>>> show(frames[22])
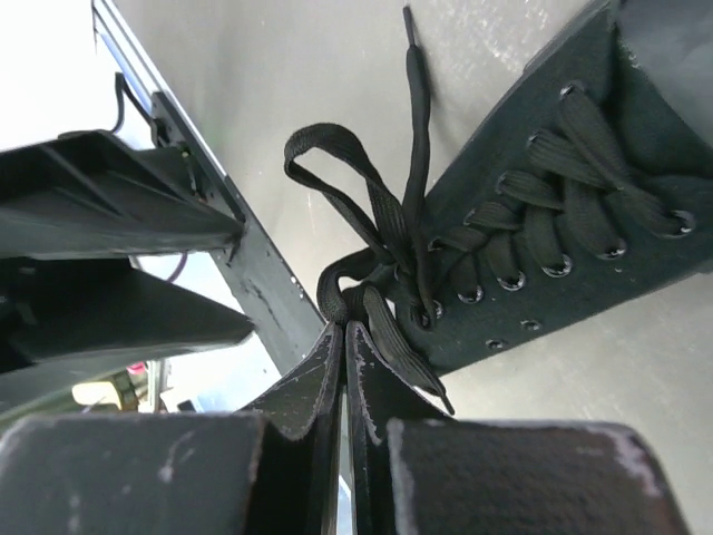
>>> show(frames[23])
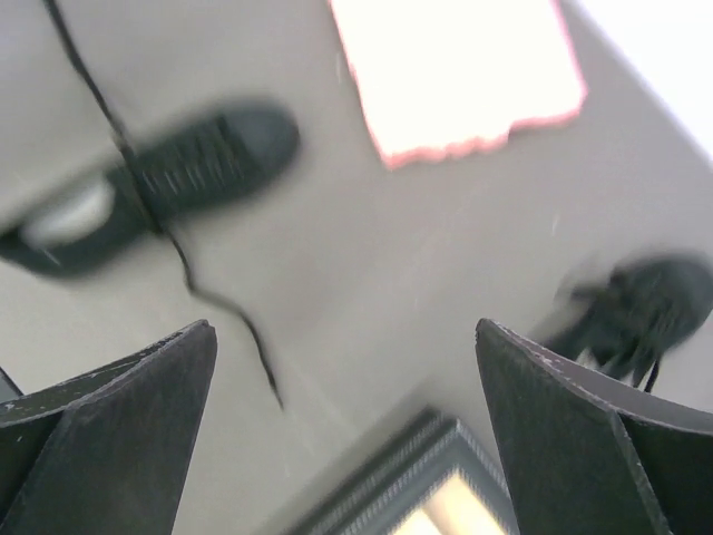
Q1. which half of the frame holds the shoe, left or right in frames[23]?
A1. right

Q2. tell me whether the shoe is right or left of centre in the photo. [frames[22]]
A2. right

